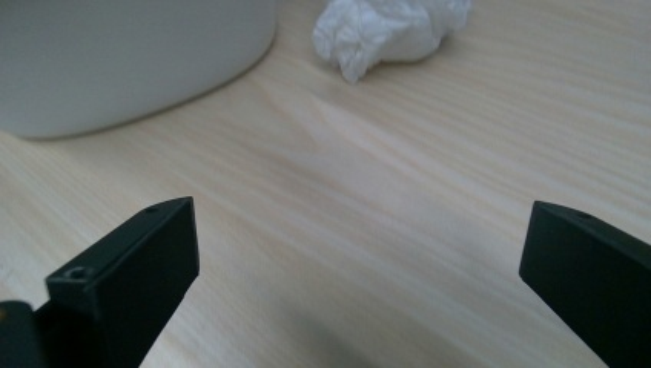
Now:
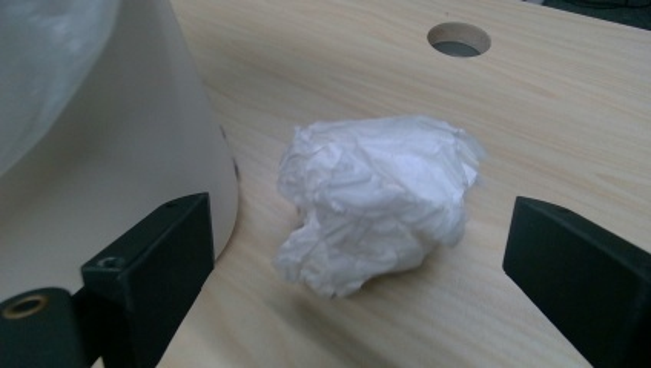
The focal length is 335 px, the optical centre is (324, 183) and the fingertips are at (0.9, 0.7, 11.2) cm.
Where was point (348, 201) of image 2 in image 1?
out of view
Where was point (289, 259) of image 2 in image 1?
[328, 23]
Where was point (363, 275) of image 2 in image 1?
[386, 31]
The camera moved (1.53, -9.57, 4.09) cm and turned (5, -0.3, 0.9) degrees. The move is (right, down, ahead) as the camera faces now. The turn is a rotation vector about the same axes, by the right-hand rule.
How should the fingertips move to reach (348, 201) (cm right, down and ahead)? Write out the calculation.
Same point in image 1: out of view, so can't triangulate
Depth by eye: about 12.3 cm
Right of the camera = (x - centre x) * depth / focal length = (348 - 324) * 12.3 / 335 = 0.9 cm
Down from the camera = (y - centre y) * depth / focal length = (201 - 183) * 12.3 / 335 = 0.7 cm
Offset = (right, down, depth) - fingertips = (0.9, 0.7, 12.3) - (0.9, 0.7, 11.2) = (0.0, 0.0, 1.1) cm
Would the fingertips close on that exact spot? maybe
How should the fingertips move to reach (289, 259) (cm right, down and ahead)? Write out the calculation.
Same point in image 1: (328, 23)
Lens distortion: small
Without the rotation = (328, 23) rotated by (-5, 0.3, -0.9) degrees = (327, 57)
Disparity in y = 57 - 259 = -202 px
Pixels from centre = 57 - 183 = -126 px
Depth = (focal length * move down - pixels from centre * move ahead) / disparity = (335 * (-9.57) - (-126) * 4.09) / (-202) = (-3205.95 - (-515.34)) / (-202) = -2690.61 / (-202) = 13.3 cm
Right of the camera = (x - centre x) * depth / focal length = (289 - 324) * 13.3 / 335 = -1.4 cm
Down from the camera = (y - centre y) * depth / focal length = (259 - 183) * 13.3 / 335 = 3.0 cm
Offset = (right, down, depth) - fingertips = (-1.4, 3.0, 13.3) - (0.9, 0.7, 11.2) = (-2.3, 2.3, 2.1) cm
Would the fingertips close on that exact spot? no
